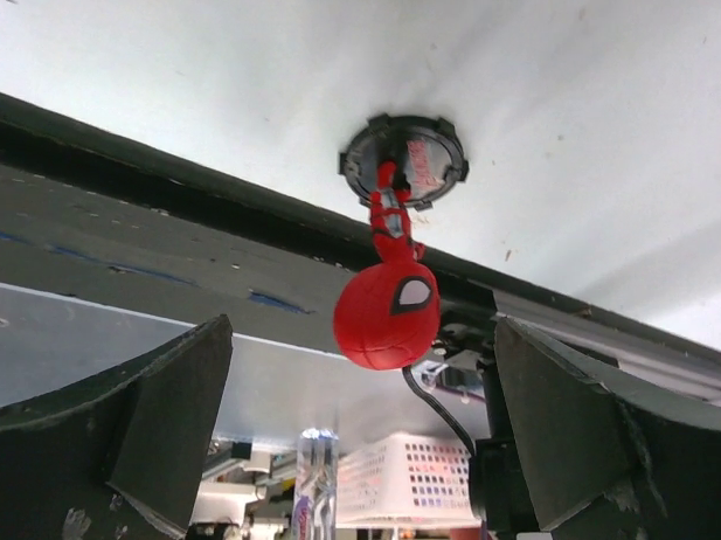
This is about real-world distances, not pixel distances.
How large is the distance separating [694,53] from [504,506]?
0.267 metres

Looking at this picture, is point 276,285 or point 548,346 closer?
point 548,346

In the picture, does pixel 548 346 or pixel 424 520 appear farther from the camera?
pixel 424 520

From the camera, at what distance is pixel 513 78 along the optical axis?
17.3cm

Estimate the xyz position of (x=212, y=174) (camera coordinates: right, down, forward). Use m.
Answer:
(-0.075, -0.048, 0.232)

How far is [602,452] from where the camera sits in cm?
8.0

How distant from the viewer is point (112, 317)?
0.334m

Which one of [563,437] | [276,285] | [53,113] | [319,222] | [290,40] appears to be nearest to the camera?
[563,437]

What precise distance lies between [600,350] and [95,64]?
0.414 m

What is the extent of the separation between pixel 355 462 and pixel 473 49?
2.229 feet

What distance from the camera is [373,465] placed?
0.652 metres

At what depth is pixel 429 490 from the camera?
0.594 meters

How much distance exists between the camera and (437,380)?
44.3cm

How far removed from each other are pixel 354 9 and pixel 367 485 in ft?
2.078

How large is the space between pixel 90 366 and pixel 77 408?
411mm

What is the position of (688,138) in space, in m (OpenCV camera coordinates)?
(0.145, -0.058, 0.197)

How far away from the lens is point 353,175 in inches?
8.27

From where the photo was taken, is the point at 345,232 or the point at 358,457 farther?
the point at 358,457

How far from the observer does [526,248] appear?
10.63 inches

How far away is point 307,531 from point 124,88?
55.7cm

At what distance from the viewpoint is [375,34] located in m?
0.158

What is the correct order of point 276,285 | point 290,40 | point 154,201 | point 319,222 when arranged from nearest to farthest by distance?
point 290,40, point 154,201, point 319,222, point 276,285

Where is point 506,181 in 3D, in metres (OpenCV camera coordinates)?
(0.071, -0.043, 0.221)
